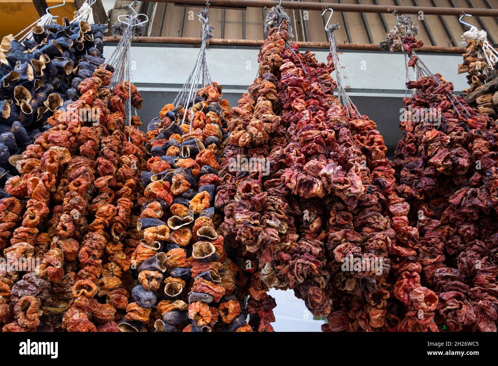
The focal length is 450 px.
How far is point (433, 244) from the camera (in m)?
1.243
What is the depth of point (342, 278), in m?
1.128
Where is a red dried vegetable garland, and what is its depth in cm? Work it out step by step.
Pixel: (257, 183)
Endpoints: (257, 327), (272, 29)
Span in pixels = sqrt((272 - 257)^2 + (327 - 29)^2) = 298 px
Actual span: about 81.2 cm
Depth = focal length * actual span / span in pixels = 450 * 81.2 / 298 = 122.6 cm
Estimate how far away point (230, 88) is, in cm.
207.0
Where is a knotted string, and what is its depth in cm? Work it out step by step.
Pixel: (338, 68)
Endpoints: (330, 25), (349, 116)
Span in pixels = sqrt((349 - 330)^2 + (116 - 25)^2) = 93 px
Actual span: about 34.1 cm
Depth = focal length * actual span / span in pixels = 450 * 34.1 / 93 = 165.0 cm
